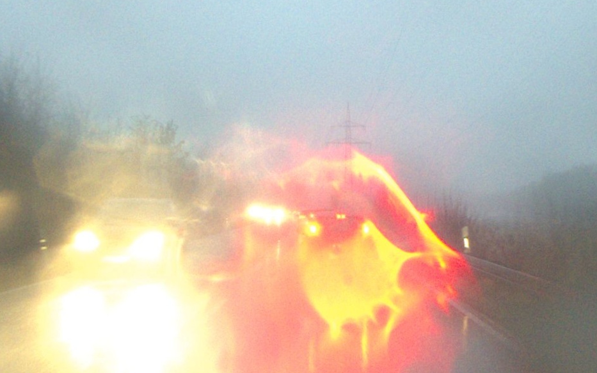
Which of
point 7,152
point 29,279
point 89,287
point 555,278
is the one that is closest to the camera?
point 555,278

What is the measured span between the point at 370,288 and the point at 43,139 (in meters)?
20.9

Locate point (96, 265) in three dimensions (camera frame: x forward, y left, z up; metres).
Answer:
(22.77, 4.40, -1.64)

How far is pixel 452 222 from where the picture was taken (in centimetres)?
2682

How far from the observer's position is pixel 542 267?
51.2 ft

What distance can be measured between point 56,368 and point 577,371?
5011 mm

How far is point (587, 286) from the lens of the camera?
45.4 ft

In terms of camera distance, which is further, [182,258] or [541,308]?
[182,258]

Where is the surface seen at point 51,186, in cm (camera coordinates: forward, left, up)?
(3930, 928, 0)

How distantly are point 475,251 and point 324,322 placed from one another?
364 cm

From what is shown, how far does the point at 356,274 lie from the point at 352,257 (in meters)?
0.35

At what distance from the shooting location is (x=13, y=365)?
32.7ft

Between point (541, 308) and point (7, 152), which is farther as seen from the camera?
point (7, 152)

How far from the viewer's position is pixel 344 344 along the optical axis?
21632mm

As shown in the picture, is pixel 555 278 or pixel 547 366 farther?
pixel 555 278

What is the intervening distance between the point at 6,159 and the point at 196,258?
15.2 meters

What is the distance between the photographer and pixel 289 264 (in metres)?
21.7

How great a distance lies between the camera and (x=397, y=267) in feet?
70.3

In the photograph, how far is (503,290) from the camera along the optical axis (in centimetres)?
1821

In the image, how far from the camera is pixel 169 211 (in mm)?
23122

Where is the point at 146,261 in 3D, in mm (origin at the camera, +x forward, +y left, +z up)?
(22900, 3337, -1590)

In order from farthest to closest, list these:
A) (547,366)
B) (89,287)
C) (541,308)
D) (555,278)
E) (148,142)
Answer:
1. (148,142)
2. (89,287)
3. (541,308)
4. (555,278)
5. (547,366)

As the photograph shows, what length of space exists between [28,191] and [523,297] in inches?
935
